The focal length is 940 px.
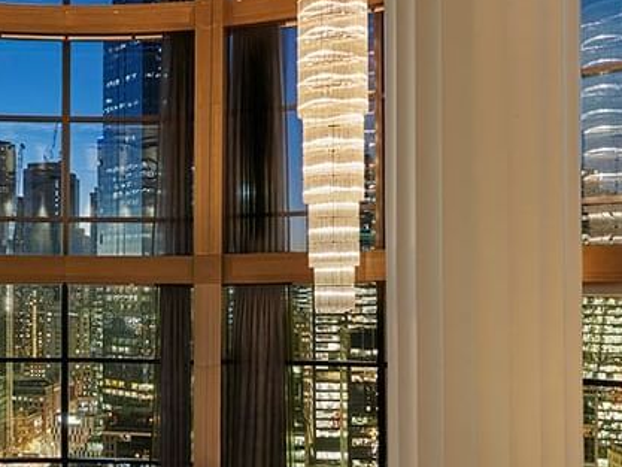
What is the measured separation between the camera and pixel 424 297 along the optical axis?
164 centimetres

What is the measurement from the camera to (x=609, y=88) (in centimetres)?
948

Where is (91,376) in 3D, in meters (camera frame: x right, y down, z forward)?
(-2.60, 1.65, 10.41)

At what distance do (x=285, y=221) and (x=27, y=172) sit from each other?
117 inches

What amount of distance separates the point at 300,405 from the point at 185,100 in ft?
11.8

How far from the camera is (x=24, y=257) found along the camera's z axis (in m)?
9.91

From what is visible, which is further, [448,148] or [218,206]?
[218,206]

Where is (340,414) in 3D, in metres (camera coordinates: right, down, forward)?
(0.16, 1.95, 10.38)

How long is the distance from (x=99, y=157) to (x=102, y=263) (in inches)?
53.0

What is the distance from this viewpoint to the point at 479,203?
62.0 inches

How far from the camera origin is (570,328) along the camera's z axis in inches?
63.9

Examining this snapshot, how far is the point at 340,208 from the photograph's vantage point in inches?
293

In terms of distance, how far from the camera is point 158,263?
1025 centimetres

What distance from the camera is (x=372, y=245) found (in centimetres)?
1053

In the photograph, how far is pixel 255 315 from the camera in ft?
34.1

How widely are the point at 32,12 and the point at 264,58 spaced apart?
8.63ft

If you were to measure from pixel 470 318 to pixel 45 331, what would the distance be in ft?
31.1

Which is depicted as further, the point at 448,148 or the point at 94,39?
the point at 94,39

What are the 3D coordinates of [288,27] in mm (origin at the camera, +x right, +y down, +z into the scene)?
(-417, -2224, 10634)

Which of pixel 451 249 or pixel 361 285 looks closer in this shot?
pixel 451 249

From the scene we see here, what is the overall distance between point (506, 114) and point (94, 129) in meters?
9.60
